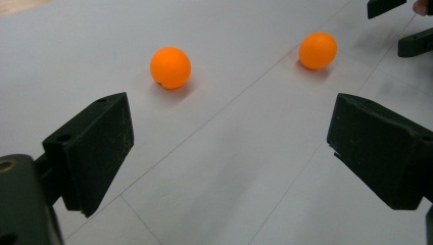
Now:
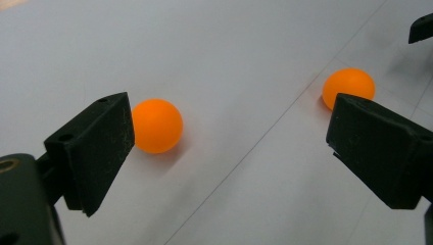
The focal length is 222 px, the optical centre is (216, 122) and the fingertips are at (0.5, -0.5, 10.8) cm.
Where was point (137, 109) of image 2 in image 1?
[156, 55]
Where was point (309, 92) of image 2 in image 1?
[290, 56]
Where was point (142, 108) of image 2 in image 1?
[159, 54]
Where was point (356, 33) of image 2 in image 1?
[329, 19]
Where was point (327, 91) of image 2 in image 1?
[301, 52]
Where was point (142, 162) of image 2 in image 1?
[158, 95]
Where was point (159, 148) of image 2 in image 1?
[172, 84]
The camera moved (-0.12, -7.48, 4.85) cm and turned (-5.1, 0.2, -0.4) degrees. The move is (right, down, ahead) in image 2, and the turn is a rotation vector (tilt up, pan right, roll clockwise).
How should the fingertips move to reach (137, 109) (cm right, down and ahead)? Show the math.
In image 1: (156, 55)
Lens distortion: small
Without the rotation = (156, 55) rotated by (5.1, -0.2, 0.4) degrees = (154, 32)
Shift in y = 32 - 109 = -77 px
Pixels from centre = 32 - 122 = -90 px
Depth = (focal length * move down - pixels from centre * move ahead) / shift = (222 * (-7.48) - (-90) * 4.85) / (-77) = (-1660.56 - (-436.5)) / (-77) = -1224.06 / (-77) = 15.9 cm
Right of the camera = (x - centre x) * depth / focal length = (137 - 216) * 15.9 / 222 = -5.7 cm
Down from the camera = (y - centre y) * depth / focal length = (109 - 122) * 15.9 / 222 = -0.9 cm
From the fingertips = (right, down, depth) - fingertips = (-5.7, -0.9, 15.9) - (0.5, -0.5, 10.8) = (-6.2, -0.4, 5.1) cm
Between the fingers? no
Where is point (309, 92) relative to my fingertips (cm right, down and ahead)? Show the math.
In image 1: (290, 56)
Lens distortion: small
Without the rotation = (290, 56) rotated by (5.1, -0.2, 0.4) degrees = (292, 34)
Shift in y = 34 - 92 = -58 px
Pixels from centre = 34 - 122 = -88 px
Depth = (focal length * move down - pixels from centre * move ahead) / shift = (222 * (-7.48) - (-88) * 4.85) / (-58) = (-1660.56 - (-426.8)) / (-58) = -1233.76 / (-58) = 21.3 cm
Right of the camera = (x - centre x) * depth / focal length = (309 - 216) * 21.3 / 222 = 8.9 cm
Down from the camera = (y - centre y) * depth / focal length = (92 - 122) * 21.3 / 222 = -2.9 cm
From the fingertips = (right, down, depth) - fingertips = (8.9, -2.9, 21.3) - (0.5, -0.5, 10.8) = (8.4, -2.4, 10.5) cm
Between the fingers? no
